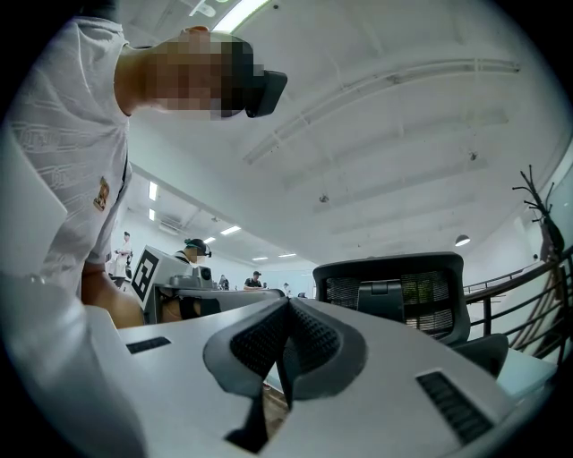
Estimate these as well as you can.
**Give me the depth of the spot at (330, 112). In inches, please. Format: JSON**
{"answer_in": 72.6}

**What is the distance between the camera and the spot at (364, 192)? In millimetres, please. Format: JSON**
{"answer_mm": 3683}

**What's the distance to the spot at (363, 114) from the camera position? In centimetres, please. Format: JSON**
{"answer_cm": 188.6}

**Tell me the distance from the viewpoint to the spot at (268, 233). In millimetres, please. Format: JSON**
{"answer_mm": 3206}

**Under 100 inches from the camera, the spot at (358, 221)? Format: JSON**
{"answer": false}

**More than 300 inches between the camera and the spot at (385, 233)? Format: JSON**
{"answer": false}

